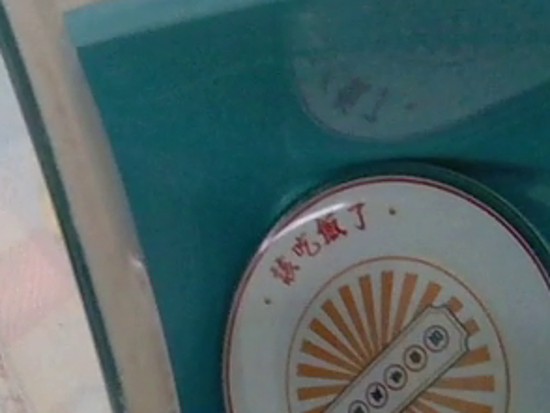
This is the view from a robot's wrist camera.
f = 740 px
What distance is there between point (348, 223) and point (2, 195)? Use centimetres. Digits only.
21.4
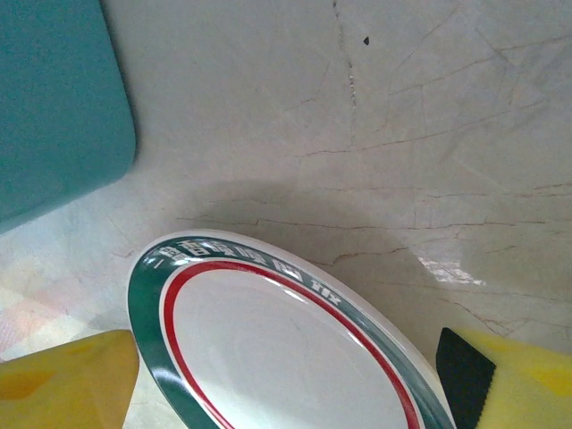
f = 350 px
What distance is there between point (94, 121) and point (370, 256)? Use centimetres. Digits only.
11.6
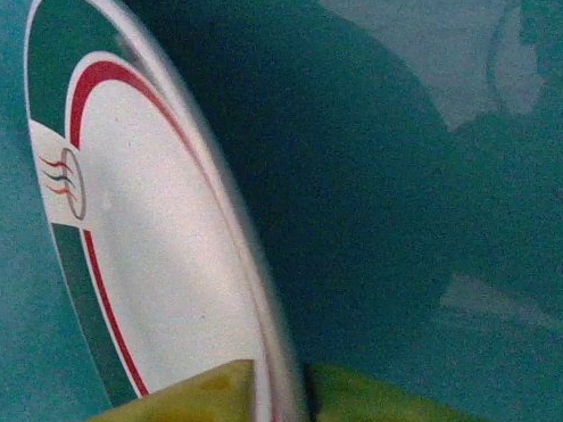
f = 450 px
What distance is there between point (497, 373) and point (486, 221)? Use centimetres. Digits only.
4.3
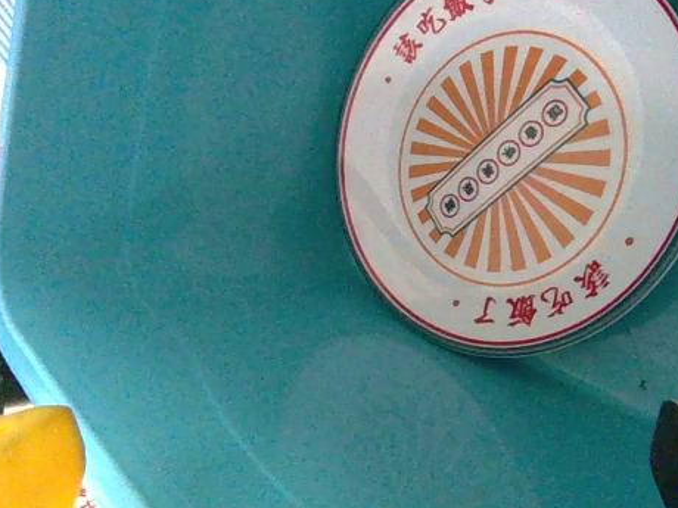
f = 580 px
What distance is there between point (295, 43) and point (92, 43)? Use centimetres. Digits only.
9.6
